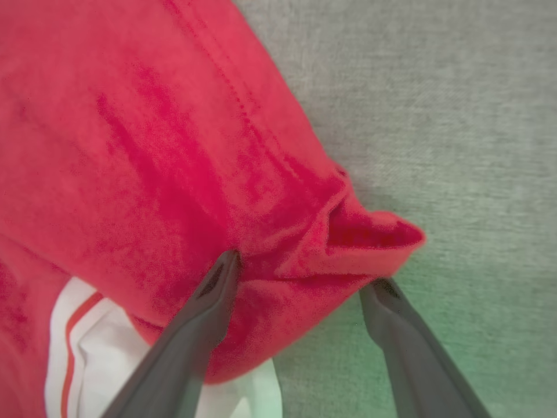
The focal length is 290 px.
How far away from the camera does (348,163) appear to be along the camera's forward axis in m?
0.103

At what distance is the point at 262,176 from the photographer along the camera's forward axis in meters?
0.096

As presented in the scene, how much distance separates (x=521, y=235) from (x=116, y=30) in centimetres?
16.3

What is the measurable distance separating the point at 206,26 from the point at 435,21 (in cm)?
8.3

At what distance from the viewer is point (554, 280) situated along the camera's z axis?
8.9 cm

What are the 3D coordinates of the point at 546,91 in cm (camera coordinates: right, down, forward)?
(8.9, -3.9, 8.8)

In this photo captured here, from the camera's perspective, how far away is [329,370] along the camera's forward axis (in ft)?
0.363

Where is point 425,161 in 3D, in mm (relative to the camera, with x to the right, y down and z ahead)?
(51, -17, 97)

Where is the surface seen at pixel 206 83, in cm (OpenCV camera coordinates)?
(-2.6, -4.5, 10.4)

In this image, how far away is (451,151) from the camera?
9.5 cm

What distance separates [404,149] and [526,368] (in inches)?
3.46

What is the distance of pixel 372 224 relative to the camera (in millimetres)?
88

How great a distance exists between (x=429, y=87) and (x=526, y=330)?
0.090 metres

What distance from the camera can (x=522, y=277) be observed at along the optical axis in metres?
0.092

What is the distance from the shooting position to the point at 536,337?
0.092 metres

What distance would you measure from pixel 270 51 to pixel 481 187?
9.0 centimetres

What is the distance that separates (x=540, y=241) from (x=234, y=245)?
0.105 m

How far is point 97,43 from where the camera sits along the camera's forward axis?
0.351 ft
